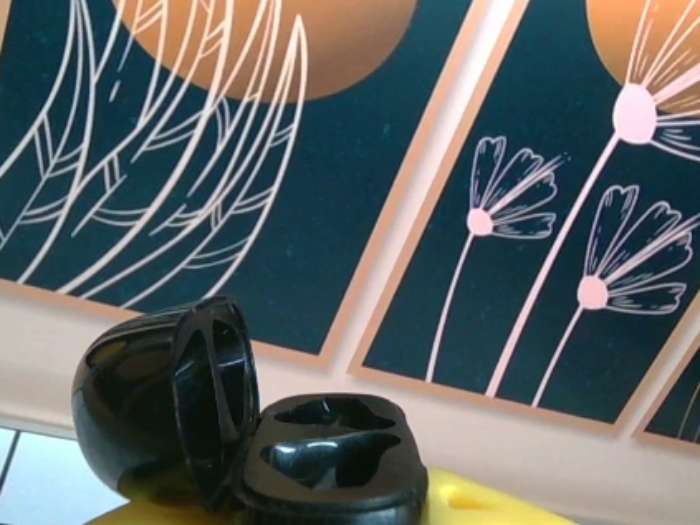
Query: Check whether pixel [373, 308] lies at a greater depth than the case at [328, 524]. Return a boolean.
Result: true
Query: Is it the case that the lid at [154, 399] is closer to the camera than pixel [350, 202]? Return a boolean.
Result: true
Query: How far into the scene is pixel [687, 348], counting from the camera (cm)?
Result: 69.9 centimetres.
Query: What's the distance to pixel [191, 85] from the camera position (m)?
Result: Roughly 0.480 metres from the viewpoint.
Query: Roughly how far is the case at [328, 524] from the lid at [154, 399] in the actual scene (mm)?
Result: Estimated: 22 millimetres.
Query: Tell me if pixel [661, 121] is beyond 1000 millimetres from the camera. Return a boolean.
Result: false
